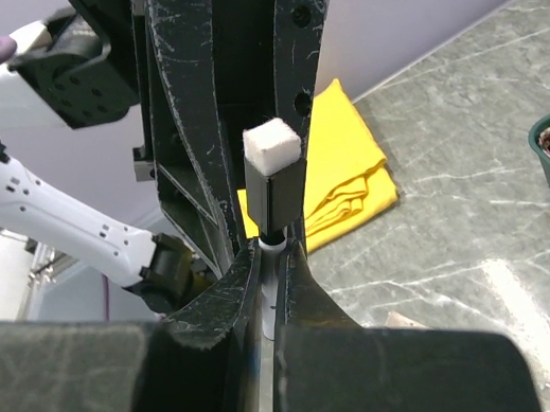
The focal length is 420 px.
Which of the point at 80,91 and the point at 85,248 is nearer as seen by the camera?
the point at 80,91

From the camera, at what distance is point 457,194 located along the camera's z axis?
0.506 m

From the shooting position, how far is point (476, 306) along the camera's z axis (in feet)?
1.386

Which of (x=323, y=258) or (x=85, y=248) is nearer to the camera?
(x=85, y=248)

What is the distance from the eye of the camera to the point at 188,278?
56.8 cm

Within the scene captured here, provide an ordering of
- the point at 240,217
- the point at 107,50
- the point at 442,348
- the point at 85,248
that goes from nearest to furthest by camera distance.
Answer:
the point at 442,348, the point at 240,217, the point at 107,50, the point at 85,248

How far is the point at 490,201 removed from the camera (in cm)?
47.6

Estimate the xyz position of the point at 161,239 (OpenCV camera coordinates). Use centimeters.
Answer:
(-14.6, 4.4, 54.5)

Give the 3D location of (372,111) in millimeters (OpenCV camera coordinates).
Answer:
(161, -155, 678)

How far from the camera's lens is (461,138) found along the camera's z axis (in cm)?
54.7

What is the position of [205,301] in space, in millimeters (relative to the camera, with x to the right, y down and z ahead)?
(-15, 20, 91)

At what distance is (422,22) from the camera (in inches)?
27.33

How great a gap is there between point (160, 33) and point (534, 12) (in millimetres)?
668

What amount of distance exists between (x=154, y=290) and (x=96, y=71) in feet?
1.113

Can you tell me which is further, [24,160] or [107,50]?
[24,160]

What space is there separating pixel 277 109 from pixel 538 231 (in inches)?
15.35

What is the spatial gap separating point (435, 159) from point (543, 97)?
151mm

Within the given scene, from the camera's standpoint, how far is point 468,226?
475 mm

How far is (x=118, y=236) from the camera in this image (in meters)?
0.505

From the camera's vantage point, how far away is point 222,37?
0.149 m

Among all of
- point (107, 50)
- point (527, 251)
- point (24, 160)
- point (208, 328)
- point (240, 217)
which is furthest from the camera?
point (24, 160)

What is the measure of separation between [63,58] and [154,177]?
111mm

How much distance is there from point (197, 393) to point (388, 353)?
0.086 ft
